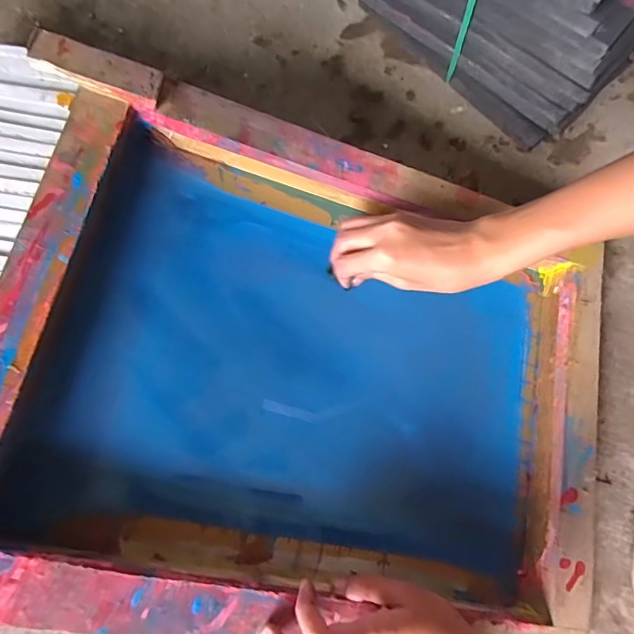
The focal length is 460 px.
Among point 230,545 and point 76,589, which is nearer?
point 76,589

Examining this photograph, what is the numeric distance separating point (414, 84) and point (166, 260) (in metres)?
0.371

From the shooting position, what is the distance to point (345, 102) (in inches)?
21.17

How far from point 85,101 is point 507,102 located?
40.8 centimetres

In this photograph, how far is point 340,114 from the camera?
531mm

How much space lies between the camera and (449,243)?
0.342 meters

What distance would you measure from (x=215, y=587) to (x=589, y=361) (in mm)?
353

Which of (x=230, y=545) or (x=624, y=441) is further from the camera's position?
(x=624, y=441)

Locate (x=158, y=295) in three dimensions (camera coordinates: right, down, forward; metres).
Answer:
(-0.123, -0.017, 0.358)

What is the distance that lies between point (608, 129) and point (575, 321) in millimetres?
258

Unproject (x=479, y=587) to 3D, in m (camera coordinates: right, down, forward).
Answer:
(0.133, 0.221, 0.379)

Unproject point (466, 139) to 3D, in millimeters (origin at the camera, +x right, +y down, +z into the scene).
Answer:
(170, -201, 526)

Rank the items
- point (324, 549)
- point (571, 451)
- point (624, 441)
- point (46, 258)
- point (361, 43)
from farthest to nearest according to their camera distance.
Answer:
point (361, 43) → point (624, 441) → point (571, 451) → point (324, 549) → point (46, 258)

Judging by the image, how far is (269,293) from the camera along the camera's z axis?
0.387 meters

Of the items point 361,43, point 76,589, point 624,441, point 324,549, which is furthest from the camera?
point 361,43

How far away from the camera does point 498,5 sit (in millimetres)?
424

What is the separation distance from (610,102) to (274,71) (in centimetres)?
39.2

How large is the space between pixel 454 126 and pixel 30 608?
568mm

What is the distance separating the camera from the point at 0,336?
0.942ft

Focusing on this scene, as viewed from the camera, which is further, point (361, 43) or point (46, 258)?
point (361, 43)

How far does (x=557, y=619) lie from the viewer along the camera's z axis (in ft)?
1.159

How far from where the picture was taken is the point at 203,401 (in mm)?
351

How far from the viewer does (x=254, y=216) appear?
0.394 metres
